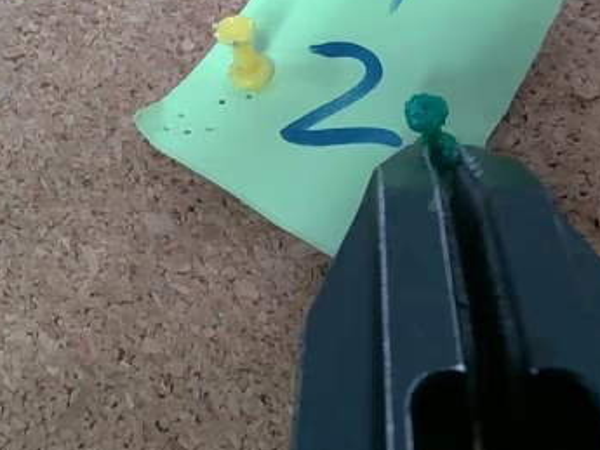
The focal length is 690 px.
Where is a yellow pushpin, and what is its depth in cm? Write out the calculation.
Location: (251, 72)
Edge pixels: (231, 16), (257, 89)
Span in pixels = √((257 - 231)² + (89 - 16)²) = 77 px
True span ≈ 1.4 cm
Distance from the camera = focal length · true span / span in pixels = 690 · 1.4 / 77 = 12.5 cm
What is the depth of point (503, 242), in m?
0.070
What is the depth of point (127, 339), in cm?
10.1
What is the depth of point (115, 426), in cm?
9.6
